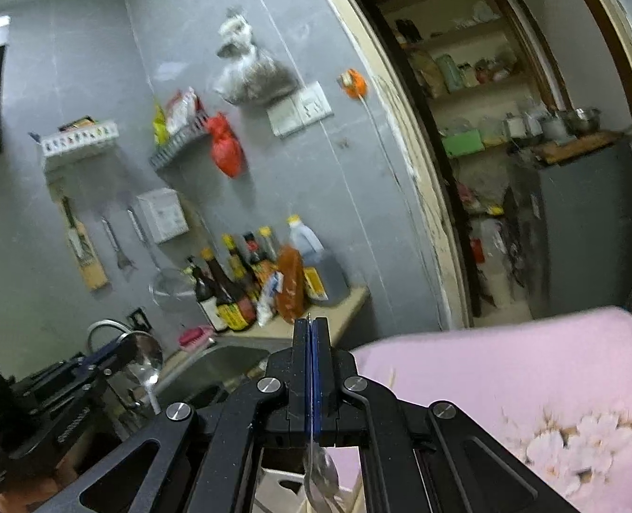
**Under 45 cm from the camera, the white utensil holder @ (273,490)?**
Yes.

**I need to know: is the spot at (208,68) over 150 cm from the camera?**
No.

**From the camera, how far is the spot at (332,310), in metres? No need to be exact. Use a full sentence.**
The camera sees the spot at (332,310) at a depth of 0.74 m.

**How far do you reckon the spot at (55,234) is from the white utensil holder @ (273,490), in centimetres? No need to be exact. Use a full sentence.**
A string stretched from the spot at (55,234) to the white utensil holder @ (273,490) would measure 82 cm.

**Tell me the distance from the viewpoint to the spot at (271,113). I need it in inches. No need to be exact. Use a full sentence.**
The camera sees the spot at (271,113) at a depth of 27 in.

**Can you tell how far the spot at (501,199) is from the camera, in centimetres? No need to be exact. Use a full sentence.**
The spot at (501,199) has a depth from the camera of 156 cm.

